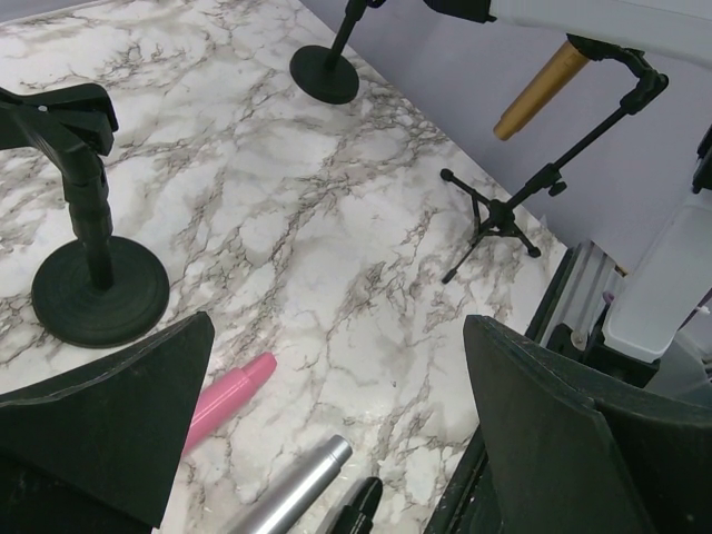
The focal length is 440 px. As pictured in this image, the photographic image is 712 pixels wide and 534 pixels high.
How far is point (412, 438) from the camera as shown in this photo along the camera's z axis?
459 mm

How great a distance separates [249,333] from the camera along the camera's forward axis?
44.0 cm

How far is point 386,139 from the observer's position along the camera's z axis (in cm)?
66.3

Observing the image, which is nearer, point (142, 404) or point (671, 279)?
point (142, 404)

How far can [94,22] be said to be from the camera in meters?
0.540

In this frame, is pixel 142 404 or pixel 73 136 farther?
pixel 73 136

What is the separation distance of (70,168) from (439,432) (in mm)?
416

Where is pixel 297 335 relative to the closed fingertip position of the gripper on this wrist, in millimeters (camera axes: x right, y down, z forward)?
(-58, 48, 311)

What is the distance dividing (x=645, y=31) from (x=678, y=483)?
32.8 centimetres

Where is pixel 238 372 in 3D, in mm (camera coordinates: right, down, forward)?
(-108, 90, 391)

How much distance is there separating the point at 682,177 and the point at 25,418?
2.518ft

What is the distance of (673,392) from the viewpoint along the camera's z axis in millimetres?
663

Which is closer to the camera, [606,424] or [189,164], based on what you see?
[606,424]

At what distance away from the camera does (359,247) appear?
547 mm

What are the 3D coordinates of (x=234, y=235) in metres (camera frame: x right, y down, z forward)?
(-0.138, -0.041, 0.483)

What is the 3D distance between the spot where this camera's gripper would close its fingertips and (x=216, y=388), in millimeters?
269

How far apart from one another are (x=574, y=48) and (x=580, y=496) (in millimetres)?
492

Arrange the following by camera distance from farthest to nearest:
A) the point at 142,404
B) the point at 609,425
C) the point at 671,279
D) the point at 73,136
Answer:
the point at 671,279 → the point at 73,136 → the point at 142,404 → the point at 609,425

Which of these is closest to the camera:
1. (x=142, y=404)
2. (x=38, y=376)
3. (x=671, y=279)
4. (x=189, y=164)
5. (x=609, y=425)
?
(x=609, y=425)

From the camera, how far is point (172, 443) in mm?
117

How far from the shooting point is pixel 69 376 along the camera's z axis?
92mm

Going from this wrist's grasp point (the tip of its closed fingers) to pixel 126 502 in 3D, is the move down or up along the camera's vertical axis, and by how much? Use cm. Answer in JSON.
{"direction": "down", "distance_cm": 3.1}

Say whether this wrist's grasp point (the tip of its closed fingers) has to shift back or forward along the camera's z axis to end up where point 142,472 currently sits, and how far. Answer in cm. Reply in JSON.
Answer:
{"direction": "back", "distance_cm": 4.9}

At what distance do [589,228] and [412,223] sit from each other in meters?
0.345

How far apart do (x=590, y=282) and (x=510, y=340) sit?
680 mm

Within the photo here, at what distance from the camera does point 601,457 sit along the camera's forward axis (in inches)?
2.68

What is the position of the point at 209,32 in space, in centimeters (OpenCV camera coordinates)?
(-21.2, -34.1, 61.4)
